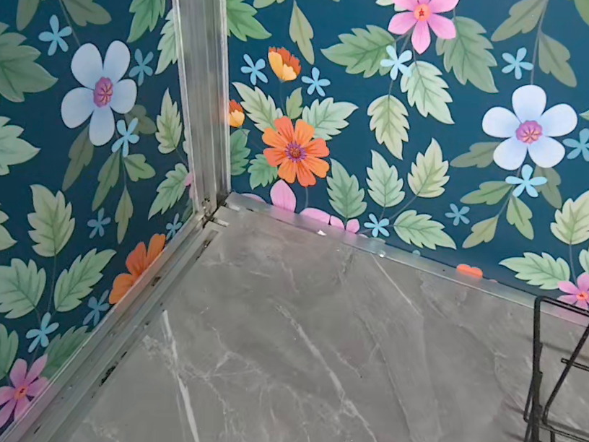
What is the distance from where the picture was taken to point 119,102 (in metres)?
0.47

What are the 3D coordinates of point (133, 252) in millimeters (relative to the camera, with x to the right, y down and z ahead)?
(-168, 30, 560)

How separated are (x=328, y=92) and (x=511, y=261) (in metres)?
0.28

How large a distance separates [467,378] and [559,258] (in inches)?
6.83

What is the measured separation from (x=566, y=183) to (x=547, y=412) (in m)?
0.21

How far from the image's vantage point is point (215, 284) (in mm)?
535

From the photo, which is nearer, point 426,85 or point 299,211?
point 426,85

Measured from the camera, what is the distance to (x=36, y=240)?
0.44 m

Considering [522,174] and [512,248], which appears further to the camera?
[512,248]

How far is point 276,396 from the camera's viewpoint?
0.45 metres

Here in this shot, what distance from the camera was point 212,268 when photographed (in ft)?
1.80

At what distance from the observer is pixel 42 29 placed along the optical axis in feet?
1.25

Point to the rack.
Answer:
(540, 435)

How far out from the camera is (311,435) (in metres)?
0.42

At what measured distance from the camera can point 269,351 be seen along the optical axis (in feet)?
1.58

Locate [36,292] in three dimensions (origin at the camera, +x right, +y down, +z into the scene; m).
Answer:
(-0.213, 0.055, 0.453)

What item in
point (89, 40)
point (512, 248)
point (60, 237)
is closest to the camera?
point (89, 40)

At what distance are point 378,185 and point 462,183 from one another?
9.7 cm
